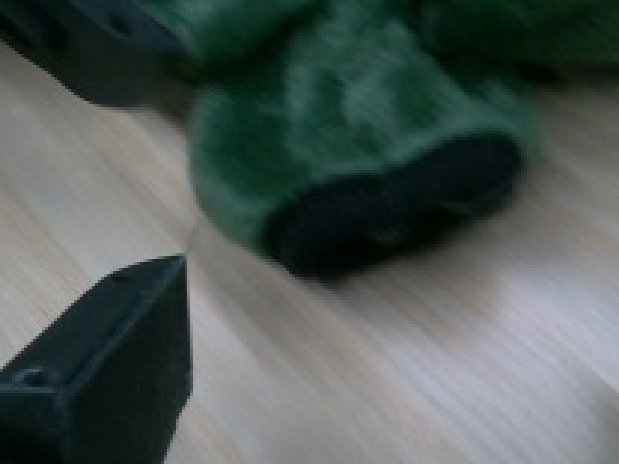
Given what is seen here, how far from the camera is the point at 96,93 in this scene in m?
0.13

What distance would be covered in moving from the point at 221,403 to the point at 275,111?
57mm

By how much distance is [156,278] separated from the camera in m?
0.08

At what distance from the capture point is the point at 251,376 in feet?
0.41

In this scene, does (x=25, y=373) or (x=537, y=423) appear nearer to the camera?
(x=25, y=373)

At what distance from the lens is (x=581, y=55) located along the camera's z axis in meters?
0.14

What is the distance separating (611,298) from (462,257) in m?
0.03

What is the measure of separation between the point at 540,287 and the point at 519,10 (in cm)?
5.5

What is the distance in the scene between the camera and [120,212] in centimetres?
15.1

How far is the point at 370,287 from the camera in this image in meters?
0.13

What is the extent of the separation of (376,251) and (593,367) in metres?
0.05

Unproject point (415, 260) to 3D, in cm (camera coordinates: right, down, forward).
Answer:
(2.2, 0.6, 13.1)

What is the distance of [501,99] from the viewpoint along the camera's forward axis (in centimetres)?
12.6

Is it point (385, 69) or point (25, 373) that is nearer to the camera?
point (25, 373)

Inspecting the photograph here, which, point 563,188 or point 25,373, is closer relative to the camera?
point 25,373

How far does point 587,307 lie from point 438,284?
0.03m

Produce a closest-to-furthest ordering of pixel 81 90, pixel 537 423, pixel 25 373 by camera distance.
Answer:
pixel 25 373
pixel 537 423
pixel 81 90

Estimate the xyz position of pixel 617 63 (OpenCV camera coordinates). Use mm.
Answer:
(74, -40, 150)

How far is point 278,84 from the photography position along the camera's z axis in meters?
0.13

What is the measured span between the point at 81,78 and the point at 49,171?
0.04 metres

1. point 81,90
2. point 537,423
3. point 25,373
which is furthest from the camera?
point 81,90

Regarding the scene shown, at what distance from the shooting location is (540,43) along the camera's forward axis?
0.436ft

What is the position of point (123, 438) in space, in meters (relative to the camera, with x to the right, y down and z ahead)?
(-0.020, 0.023, 0.072)
